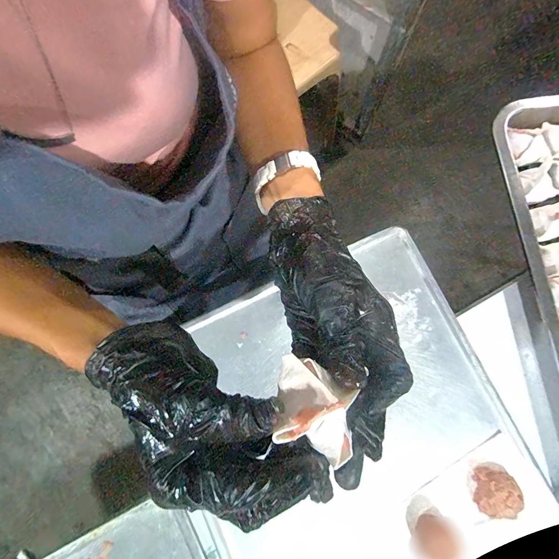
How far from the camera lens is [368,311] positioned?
0.668 feet

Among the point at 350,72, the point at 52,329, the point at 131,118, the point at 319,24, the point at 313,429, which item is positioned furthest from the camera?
the point at 350,72

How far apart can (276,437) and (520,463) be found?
1.082 ft

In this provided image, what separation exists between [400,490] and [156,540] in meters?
0.252

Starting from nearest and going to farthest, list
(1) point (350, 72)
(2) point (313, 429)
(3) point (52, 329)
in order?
(2) point (313, 429)
(3) point (52, 329)
(1) point (350, 72)

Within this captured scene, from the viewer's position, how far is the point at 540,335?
36.3 cm

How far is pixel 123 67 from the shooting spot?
18.0 cm

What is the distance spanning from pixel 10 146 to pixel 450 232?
1.104 m

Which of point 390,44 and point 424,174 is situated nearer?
point 390,44

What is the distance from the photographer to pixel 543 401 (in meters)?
0.360

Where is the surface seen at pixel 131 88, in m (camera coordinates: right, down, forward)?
(-0.086, -0.111, 0.190)

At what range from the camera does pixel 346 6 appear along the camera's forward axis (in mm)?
808

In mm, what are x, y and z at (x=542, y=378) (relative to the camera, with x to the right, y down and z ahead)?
(292, 110, 362)

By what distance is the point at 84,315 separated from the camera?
0.232 metres

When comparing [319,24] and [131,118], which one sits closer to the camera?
[131,118]

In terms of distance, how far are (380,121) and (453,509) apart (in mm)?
960

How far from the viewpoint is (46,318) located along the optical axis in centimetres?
22.9

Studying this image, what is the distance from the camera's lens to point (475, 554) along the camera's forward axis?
1.091ft

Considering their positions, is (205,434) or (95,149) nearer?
(205,434)

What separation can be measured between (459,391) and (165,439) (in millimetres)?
316

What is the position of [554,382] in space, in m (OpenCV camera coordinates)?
(0.296, 0.111, 0.352)

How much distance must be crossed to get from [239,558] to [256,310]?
9.67 inches

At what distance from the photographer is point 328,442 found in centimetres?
17.0
